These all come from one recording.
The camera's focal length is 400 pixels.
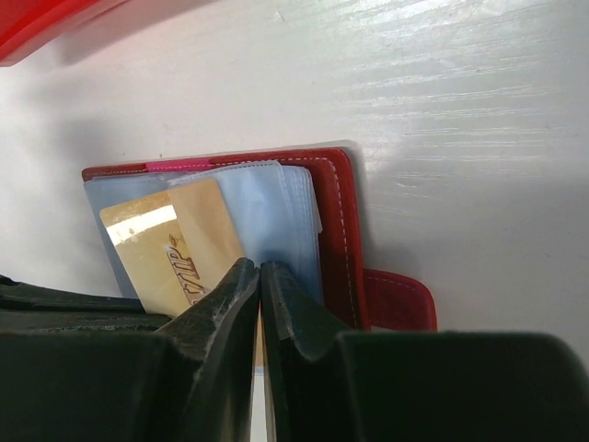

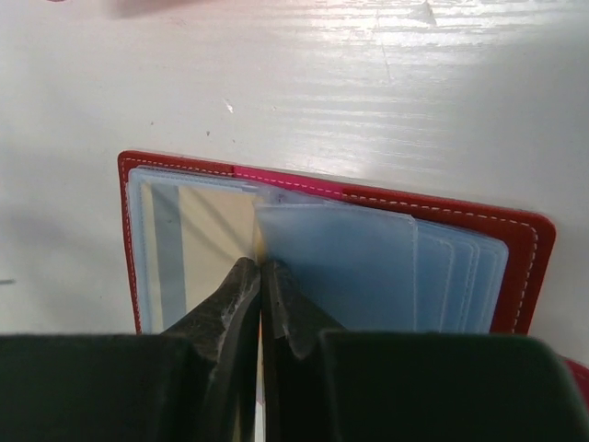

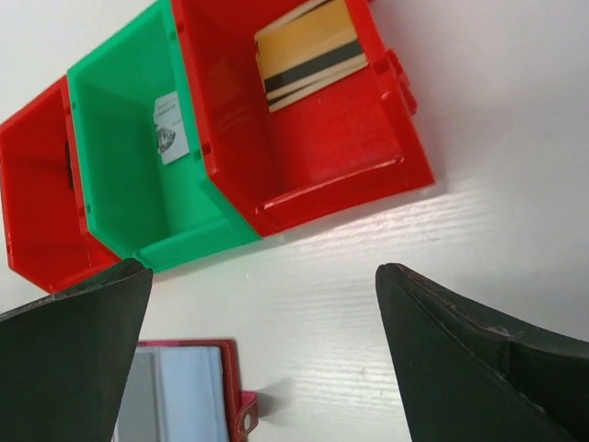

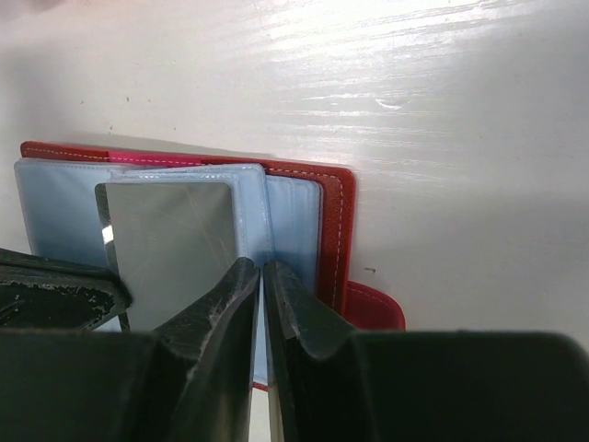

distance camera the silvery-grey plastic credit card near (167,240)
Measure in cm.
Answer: 16.6 centimeters
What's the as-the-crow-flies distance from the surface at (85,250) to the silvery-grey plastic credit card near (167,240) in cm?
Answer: 5.7 centimeters
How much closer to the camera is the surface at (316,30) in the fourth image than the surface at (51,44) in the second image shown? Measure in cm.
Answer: 4.5 centimeters
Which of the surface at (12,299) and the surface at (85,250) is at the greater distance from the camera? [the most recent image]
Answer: the surface at (85,250)
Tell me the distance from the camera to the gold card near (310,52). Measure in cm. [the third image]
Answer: 29.6 centimeters
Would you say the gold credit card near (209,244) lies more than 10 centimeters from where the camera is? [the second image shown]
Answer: yes
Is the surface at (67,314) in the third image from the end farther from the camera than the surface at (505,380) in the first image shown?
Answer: yes
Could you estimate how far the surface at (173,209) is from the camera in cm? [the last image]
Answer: 16.0 centimeters
